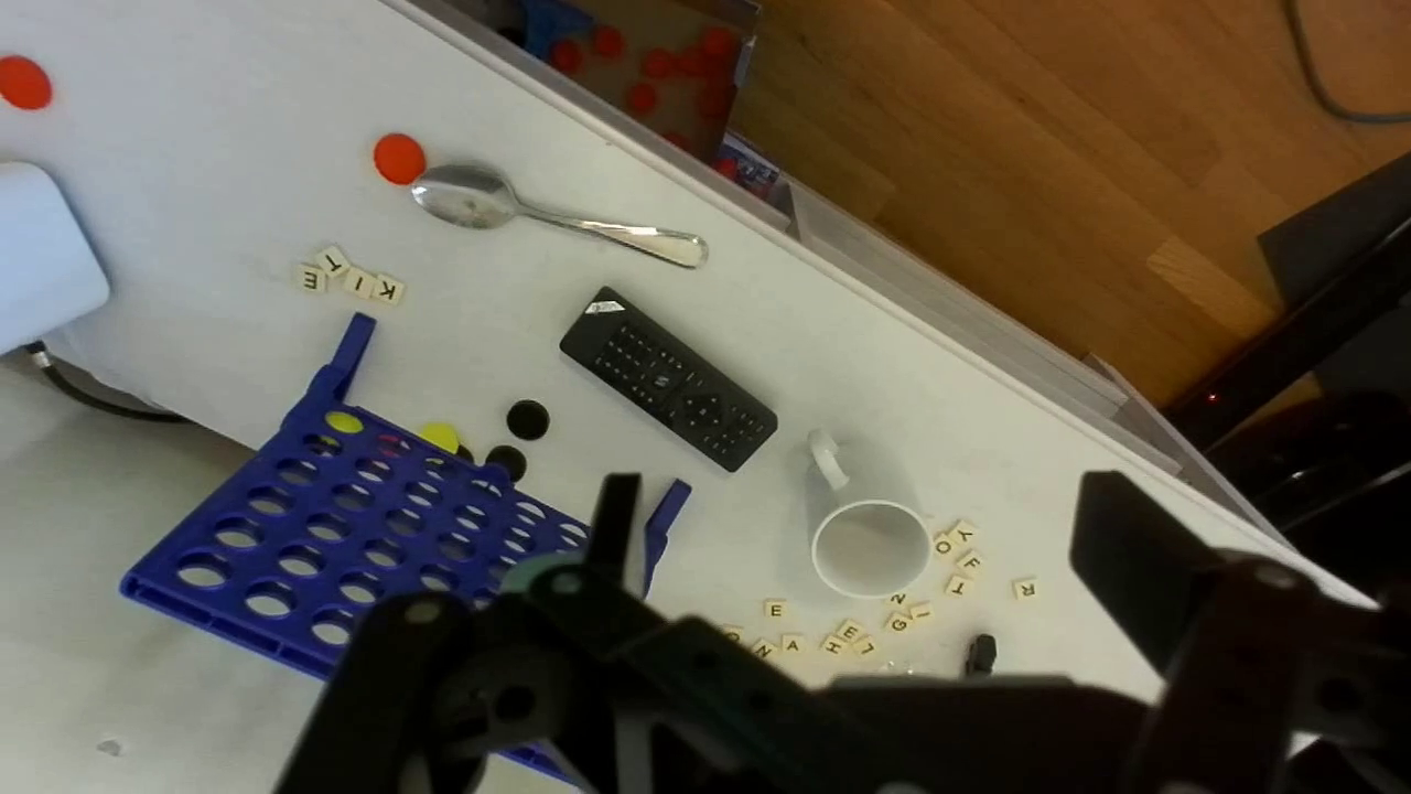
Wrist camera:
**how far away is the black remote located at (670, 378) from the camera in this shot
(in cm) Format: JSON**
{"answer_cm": 57.4}

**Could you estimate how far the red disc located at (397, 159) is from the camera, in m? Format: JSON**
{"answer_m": 0.534}

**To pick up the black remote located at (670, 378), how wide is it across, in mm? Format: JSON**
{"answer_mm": 57}

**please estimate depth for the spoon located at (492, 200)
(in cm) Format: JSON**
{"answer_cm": 52.5}

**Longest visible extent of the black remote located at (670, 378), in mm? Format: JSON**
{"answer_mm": 161}

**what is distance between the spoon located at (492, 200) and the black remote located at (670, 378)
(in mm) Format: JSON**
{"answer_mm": 168}

